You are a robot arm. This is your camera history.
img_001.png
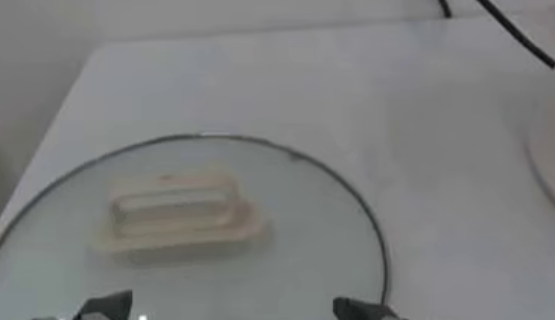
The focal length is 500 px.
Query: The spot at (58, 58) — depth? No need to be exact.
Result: 26 inches
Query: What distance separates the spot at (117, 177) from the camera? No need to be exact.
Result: 16 inches
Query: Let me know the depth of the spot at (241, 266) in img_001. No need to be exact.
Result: 13 inches
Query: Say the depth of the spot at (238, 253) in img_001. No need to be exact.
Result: 14 inches
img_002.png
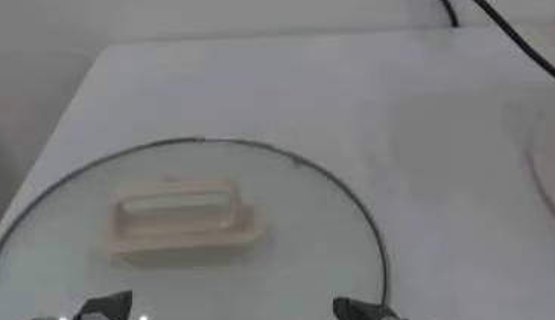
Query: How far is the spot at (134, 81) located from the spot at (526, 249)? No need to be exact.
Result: 16 inches
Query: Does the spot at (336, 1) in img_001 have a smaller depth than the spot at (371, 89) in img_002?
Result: no
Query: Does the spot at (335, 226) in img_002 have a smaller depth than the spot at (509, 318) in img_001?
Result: no
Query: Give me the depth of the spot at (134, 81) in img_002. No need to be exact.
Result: 22 inches
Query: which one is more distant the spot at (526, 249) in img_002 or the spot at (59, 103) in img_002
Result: the spot at (59, 103) in img_002
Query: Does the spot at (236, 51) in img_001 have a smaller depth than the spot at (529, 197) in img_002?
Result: no
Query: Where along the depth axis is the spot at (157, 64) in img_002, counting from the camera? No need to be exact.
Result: 24 inches
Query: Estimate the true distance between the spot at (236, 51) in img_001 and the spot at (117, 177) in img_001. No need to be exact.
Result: 10 inches
